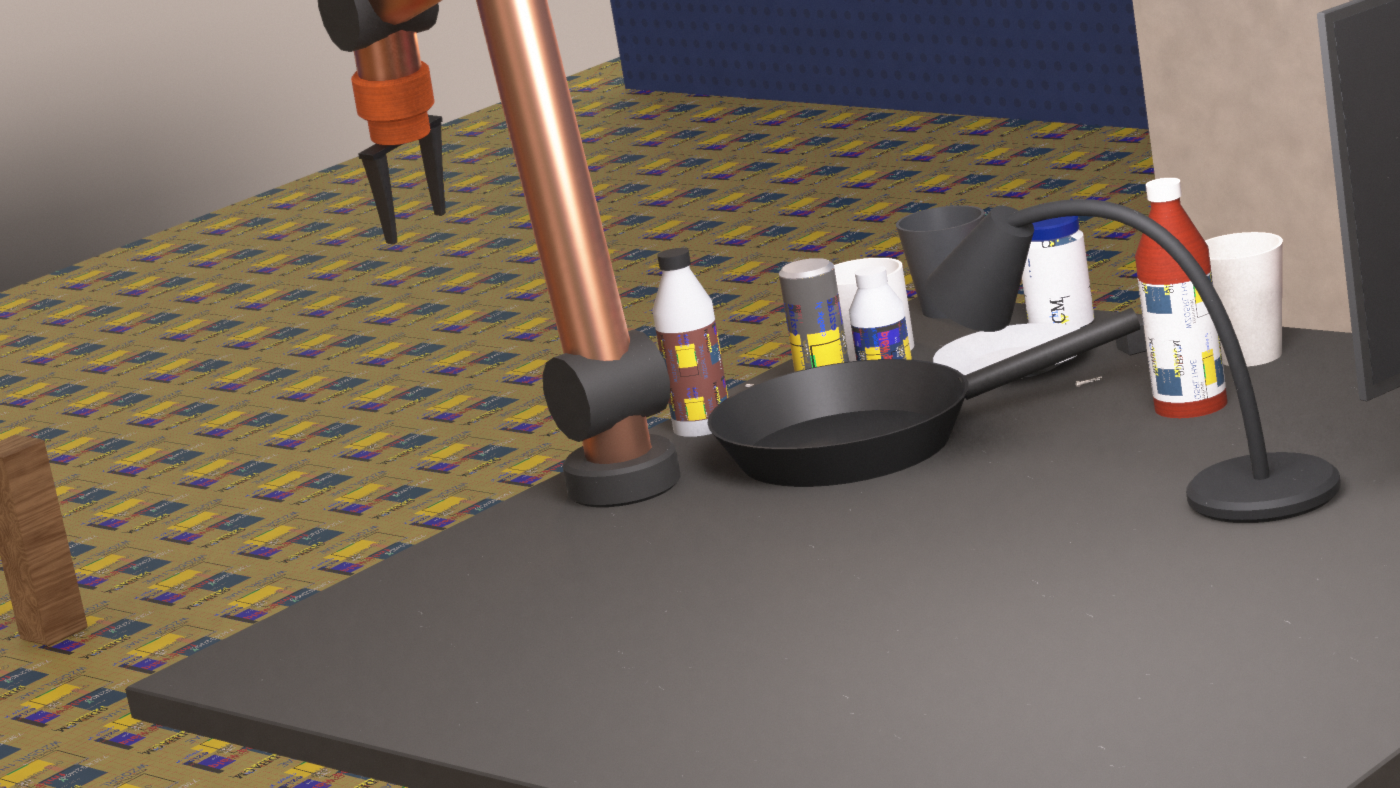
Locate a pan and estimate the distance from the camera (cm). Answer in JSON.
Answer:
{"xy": [872, 411], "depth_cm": 316.1}

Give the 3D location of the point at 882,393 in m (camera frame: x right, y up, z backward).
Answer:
(0.171, 0.000, -3.164)

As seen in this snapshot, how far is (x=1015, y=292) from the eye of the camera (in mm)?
2866

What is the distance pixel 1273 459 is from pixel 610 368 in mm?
596

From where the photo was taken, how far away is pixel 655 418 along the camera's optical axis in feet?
19.98

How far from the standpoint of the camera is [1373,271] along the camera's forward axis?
2666 millimetres

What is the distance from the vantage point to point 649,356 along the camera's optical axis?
303.4 centimetres

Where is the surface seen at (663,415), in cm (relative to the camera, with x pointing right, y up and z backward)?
(-6.6, -3.9, -609.8)

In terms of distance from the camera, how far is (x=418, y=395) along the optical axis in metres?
6.47

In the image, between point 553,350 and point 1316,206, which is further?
point 553,350

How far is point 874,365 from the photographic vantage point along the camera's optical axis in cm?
317.2

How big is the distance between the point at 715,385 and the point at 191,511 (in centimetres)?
298.8

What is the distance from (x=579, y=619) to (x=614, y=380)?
0.30 m

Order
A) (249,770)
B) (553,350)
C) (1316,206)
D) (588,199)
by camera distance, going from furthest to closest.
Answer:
(553,350) → (1316,206) → (249,770) → (588,199)

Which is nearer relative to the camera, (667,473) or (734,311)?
(667,473)

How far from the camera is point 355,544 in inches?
224.37

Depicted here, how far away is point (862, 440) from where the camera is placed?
2957mm

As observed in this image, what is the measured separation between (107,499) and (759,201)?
6.152 ft
